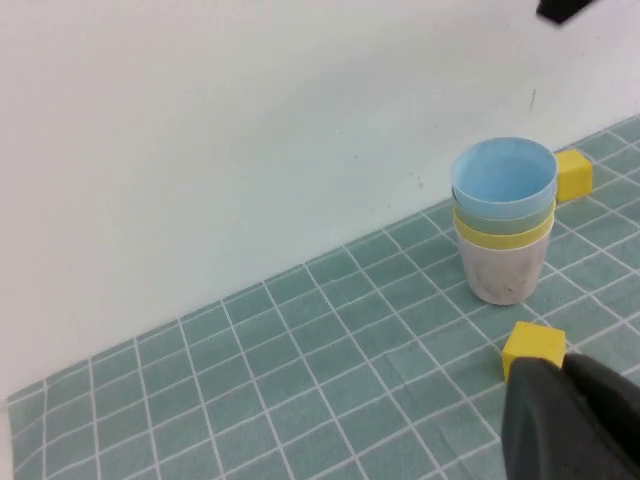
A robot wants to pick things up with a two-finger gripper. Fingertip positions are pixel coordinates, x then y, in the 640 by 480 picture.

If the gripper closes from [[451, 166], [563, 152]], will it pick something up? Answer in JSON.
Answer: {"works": false, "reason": "slips"}

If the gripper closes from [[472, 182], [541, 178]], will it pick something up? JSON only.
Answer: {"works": false, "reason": "too_narrow"}

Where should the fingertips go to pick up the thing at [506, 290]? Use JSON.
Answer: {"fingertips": [[446, 199], [559, 171]]}

